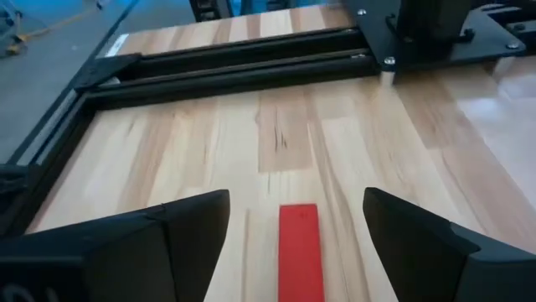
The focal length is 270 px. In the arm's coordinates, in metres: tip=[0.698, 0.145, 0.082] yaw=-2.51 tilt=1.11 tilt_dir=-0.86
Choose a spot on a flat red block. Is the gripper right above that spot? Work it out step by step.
Flat red block: at (299, 251)
Where the gripper would land: (305, 261)
Error right in the picture: about -0.002 m
Error up in the picture: about 0.005 m
Picture right, in the arm's axes = (cos(yaw), sin(yaw)) = (cos(-2.51), sin(-2.51)) = (-0.807, -0.590)
Picture up, in the arm's axes = (-sin(yaw), cos(yaw)) = (0.590, -0.807)
Move = error right * picture right + error up * picture up = -0.002 * (-0.807, -0.590) + 0.005 * (0.590, -0.807) = (0.005, -0.003) m
Goal = tip + move = (0.698, 0.145) + (0.005, -0.003) = (0.703, 0.142) m
Length of the move = sqrt(0.005^2 + (-0.003)^2) = 0.006 m
Lined up (within 0.02 m)? 0.006 < 0.02, so yes
